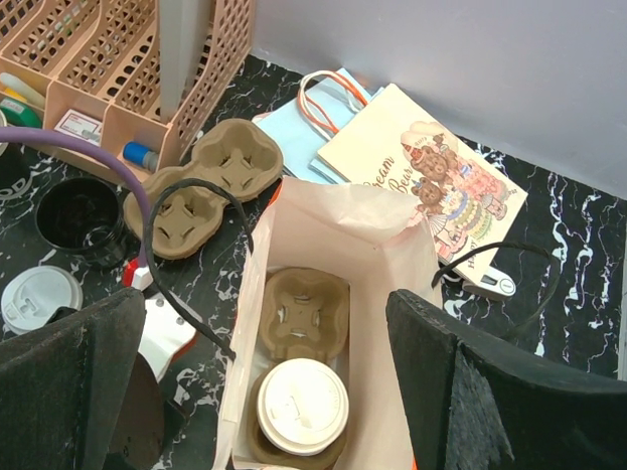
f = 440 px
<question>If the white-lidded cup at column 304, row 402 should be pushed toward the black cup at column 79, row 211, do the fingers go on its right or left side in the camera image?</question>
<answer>Right</answer>
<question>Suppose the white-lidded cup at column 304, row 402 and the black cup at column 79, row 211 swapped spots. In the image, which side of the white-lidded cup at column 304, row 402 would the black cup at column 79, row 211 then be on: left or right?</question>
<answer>Right</answer>
